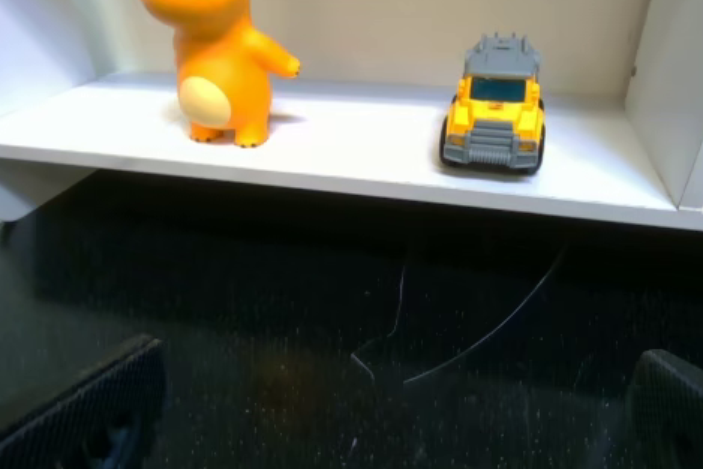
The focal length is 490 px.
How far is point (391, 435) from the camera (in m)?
0.257
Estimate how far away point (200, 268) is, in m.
0.384
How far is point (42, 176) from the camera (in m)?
0.468
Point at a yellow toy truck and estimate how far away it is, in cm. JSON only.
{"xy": [495, 131], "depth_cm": 28.0}
